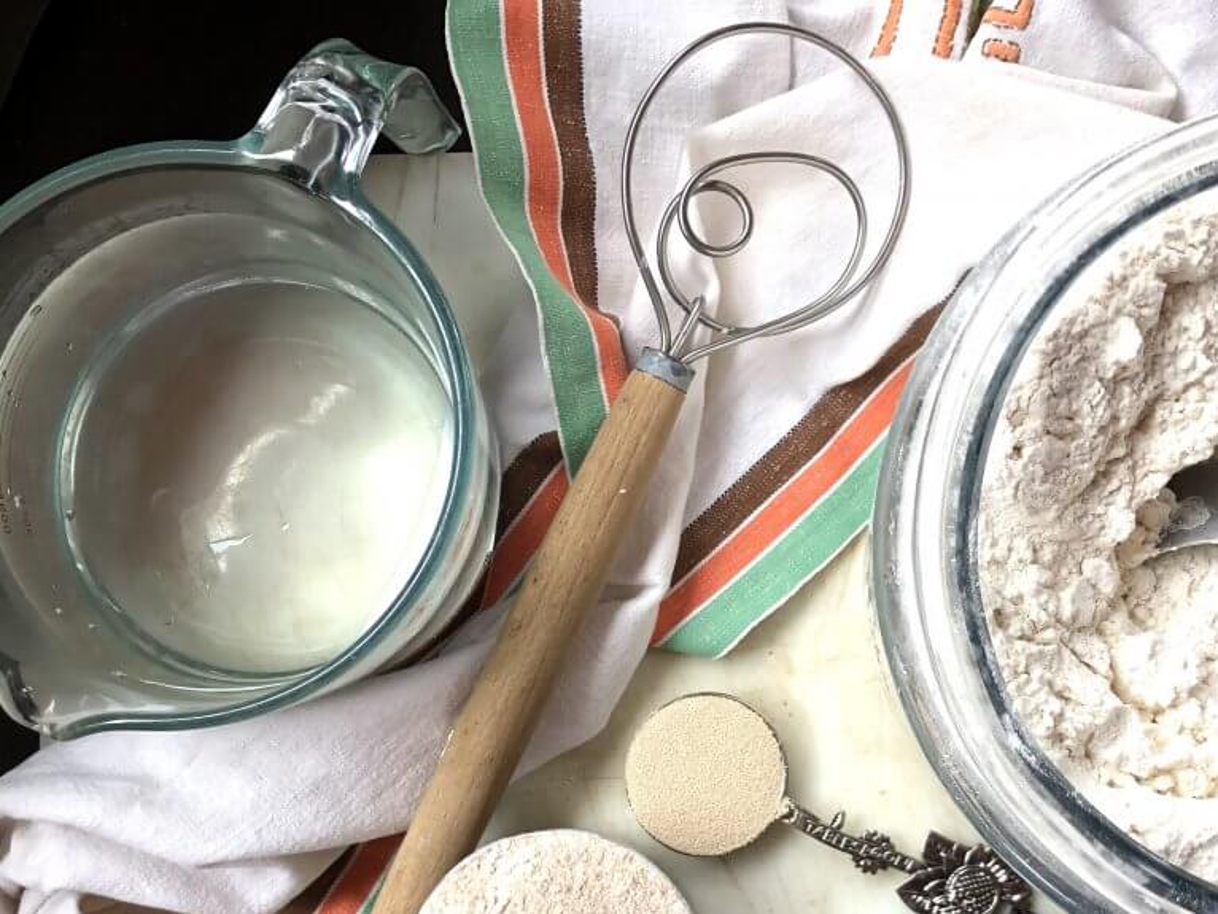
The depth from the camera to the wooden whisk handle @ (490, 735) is 0.556 metres.
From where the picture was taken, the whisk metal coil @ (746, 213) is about 0.583 metres away.
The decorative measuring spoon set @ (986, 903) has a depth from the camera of 0.577 metres.
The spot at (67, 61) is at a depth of 0.637 metres.
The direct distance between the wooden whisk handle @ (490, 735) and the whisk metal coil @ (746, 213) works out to 0.166 metres.
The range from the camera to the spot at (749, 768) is 0.575 metres.
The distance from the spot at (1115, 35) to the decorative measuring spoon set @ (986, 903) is 0.251 metres.
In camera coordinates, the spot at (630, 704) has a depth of 0.593 metres.
